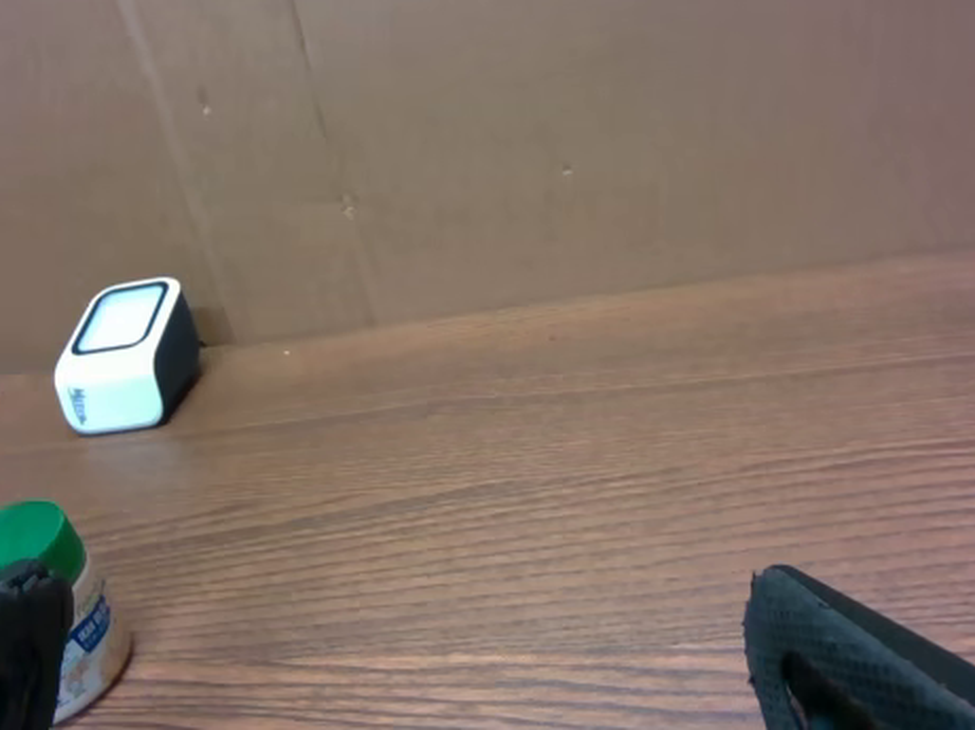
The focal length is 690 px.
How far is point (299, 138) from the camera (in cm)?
59.0
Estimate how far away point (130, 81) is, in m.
0.589
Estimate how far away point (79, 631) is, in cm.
30.5
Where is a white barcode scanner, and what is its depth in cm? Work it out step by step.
Pixel: (127, 369)
Opposite edges: (56, 368), (200, 344)
Apparent size = sqrt((200 - 56)^2 + (368 - 344)^2) = 146 px
True size: about 11.8 cm
Depth = focal length * true size / apparent size = 690 * 11.8 / 146 = 55.8 cm
